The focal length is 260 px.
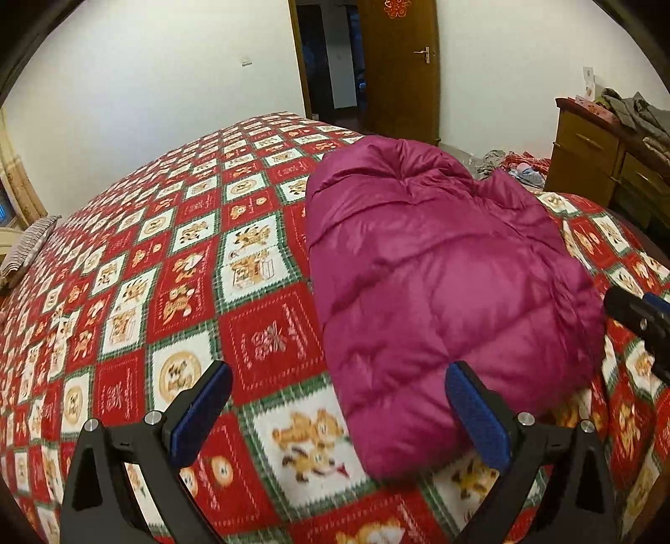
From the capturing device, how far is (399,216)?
0.17 m

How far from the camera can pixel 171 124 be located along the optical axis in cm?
130.8

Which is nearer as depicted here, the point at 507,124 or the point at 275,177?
the point at 275,177

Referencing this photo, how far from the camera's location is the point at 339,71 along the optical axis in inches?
107.64

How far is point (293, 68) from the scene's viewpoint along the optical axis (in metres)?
1.47

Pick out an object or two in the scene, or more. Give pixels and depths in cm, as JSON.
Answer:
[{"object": "bed", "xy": [176, 268], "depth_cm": 28.4}]

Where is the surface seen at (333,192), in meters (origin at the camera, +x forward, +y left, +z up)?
(0.225, 0.003, 0.087)

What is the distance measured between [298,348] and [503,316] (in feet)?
0.49

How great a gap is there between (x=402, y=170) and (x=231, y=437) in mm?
276

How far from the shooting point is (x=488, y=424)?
0.220 ft

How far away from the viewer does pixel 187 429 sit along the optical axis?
0.07 m

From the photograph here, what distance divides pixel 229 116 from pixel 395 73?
4.655 ft

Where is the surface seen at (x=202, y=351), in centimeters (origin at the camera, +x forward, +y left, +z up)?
(20.3, 11.9, -5.6)

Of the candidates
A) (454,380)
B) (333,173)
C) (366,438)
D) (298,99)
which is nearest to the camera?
(454,380)

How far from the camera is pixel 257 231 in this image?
312 mm

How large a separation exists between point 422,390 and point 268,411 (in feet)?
0.37

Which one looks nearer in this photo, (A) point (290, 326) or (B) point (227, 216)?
(A) point (290, 326)

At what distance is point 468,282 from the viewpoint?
0.12 m
